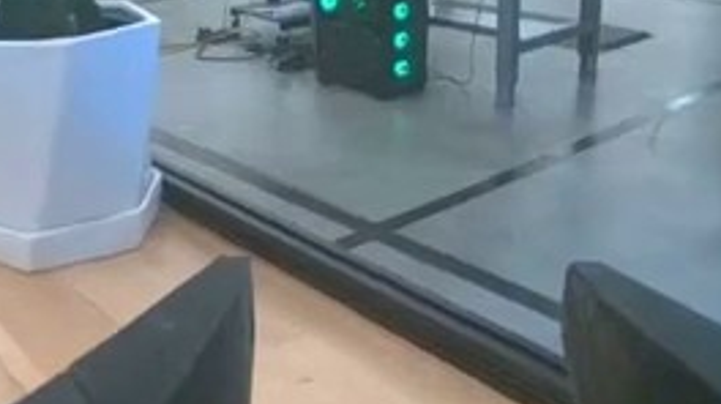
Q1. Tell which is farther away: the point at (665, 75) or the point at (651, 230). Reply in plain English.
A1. The point at (665, 75) is more distant.

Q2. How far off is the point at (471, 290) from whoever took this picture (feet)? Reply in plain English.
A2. 6.3ft or so.

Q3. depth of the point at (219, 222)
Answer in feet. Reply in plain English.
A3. Around 1.9ft.

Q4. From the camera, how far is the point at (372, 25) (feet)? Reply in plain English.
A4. Somewhere near 10.3ft.

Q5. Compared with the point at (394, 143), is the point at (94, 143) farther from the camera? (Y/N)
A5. N

